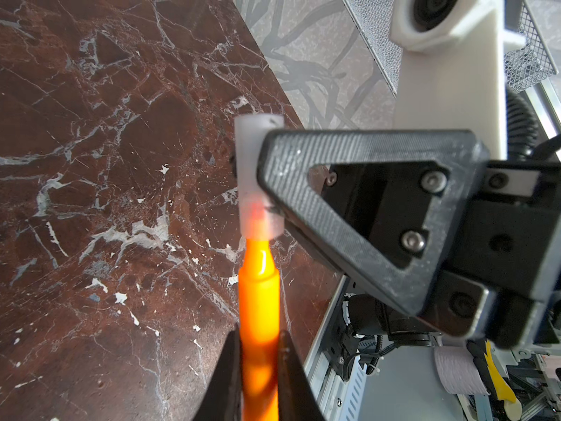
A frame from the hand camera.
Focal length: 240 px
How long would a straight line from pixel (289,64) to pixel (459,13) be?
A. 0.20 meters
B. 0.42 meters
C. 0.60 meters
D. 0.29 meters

C. 0.60 meters

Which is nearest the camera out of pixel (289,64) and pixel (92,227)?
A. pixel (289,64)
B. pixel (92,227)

B. pixel (92,227)

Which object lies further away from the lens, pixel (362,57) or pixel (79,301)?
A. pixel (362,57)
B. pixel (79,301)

A. pixel (362,57)

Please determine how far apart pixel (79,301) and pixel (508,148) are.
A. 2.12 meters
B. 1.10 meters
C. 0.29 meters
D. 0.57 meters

C. 0.29 meters

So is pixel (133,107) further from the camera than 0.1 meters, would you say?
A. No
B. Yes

B. Yes

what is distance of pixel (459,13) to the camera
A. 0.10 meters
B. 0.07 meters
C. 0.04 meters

A. 0.10 meters

